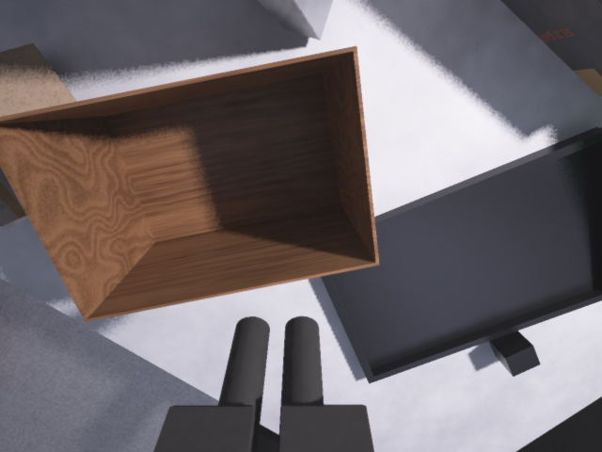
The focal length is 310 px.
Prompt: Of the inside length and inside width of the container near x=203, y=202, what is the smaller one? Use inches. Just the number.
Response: 4

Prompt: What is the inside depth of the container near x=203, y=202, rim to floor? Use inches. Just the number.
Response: 4

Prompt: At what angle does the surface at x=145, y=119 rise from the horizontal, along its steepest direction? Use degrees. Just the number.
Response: 0

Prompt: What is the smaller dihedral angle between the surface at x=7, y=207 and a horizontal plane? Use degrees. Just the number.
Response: 90

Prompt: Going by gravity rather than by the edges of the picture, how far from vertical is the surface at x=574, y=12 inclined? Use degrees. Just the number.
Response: 0

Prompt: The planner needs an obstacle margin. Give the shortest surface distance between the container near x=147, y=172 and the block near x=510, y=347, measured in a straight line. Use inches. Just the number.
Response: 8

